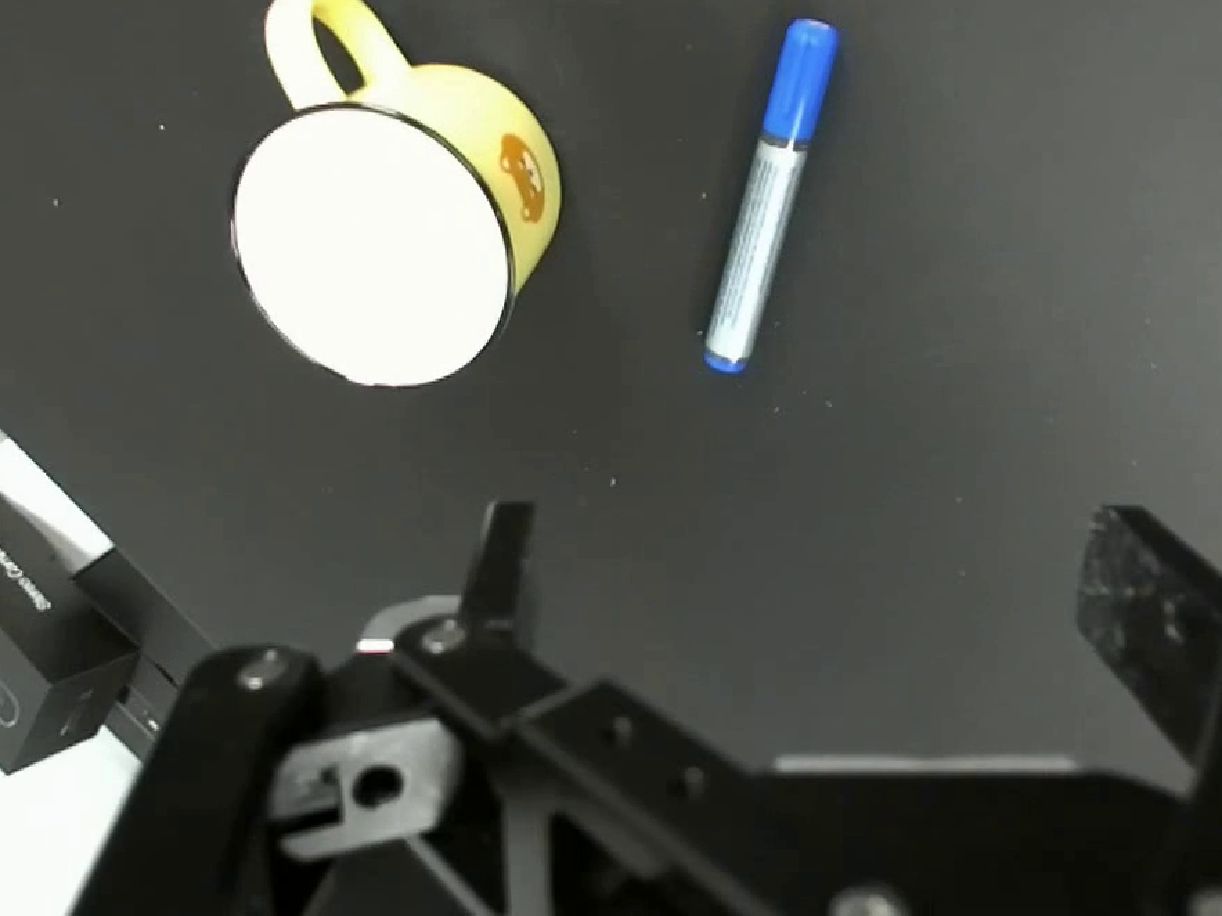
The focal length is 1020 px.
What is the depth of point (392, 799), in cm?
11.6
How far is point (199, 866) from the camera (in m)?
0.082
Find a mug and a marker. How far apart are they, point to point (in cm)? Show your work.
Mug: at (396, 187), depth ≈ 30.7 cm
Marker: at (808, 46), depth ≈ 32.3 cm
Difference across the image ≈ 13.6 cm
Depth difference = 32.3 - 30.7 = 1.6 cm
Distance = √(difference across the image² + depth difference²) = √(13.6² + 1.6²) = 13.7 cm
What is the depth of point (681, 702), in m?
0.499
